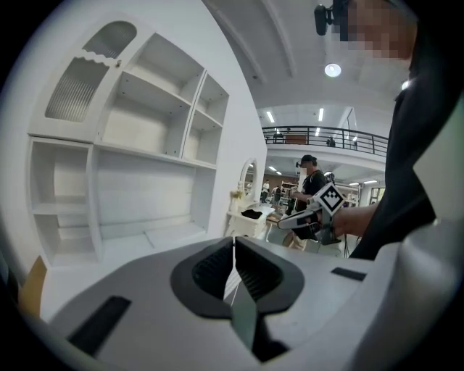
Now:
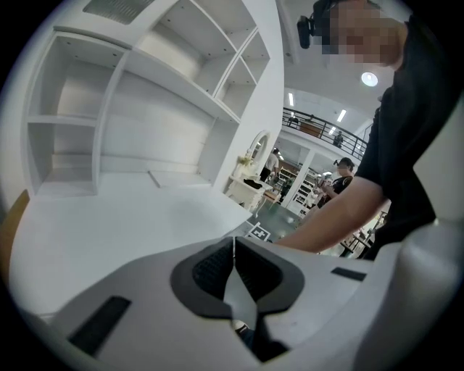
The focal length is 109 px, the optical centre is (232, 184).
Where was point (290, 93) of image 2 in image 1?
[268, 112]
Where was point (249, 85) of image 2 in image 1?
[216, 129]
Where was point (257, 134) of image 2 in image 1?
[244, 165]
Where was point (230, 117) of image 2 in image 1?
[204, 166]
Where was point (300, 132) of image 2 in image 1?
[287, 145]
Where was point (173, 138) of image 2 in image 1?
[160, 197]
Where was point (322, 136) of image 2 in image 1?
[309, 141]
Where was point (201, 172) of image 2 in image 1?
[194, 220]
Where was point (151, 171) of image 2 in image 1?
[147, 231]
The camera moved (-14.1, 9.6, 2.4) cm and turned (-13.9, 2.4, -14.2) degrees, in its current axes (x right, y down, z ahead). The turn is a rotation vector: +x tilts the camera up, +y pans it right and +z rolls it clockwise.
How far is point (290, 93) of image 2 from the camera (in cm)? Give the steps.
Same point in image 1: (268, 112)
Lens distortion: too large to triangulate
Depth ≈ 381.7 cm
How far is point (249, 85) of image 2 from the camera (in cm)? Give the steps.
Same point in image 1: (216, 129)
Lens distortion: too large to triangulate
Depth ≈ 62.3 cm
